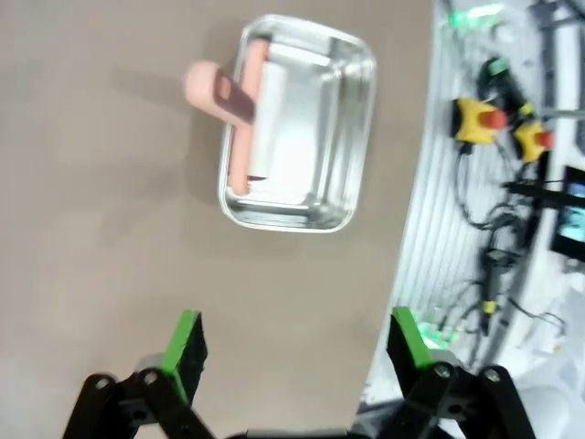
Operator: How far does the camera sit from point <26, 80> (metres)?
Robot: I'd estimate 0.225 metres.
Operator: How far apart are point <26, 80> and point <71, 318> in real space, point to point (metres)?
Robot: Just about 0.253 metres.
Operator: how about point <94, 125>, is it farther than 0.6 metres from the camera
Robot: No.
